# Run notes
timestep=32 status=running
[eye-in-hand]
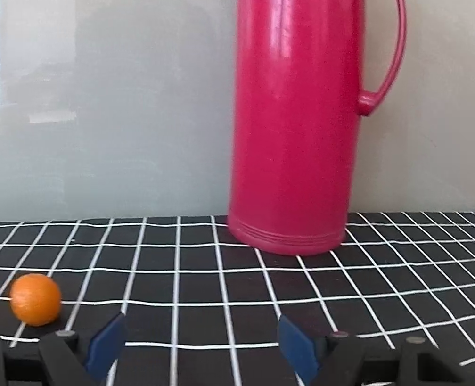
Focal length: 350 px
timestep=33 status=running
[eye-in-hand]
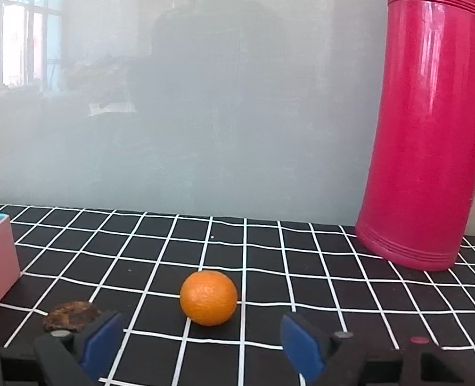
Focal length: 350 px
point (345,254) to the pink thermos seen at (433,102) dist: 18.3 cm
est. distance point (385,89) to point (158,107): 26.3 cm
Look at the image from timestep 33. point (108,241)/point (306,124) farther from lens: point (306,124)
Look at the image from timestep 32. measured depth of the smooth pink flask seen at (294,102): 31.1 cm
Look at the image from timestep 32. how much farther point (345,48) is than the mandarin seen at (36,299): 9.2 cm
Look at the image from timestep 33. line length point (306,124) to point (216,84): 11.8 cm
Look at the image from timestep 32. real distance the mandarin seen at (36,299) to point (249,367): 15.2 cm
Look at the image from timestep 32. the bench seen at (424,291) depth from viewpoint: 28.9 cm
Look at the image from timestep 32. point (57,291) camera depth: 22.1 cm
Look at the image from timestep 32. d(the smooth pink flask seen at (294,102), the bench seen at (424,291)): 21.2 cm
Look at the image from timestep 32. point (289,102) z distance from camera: 31.2 cm
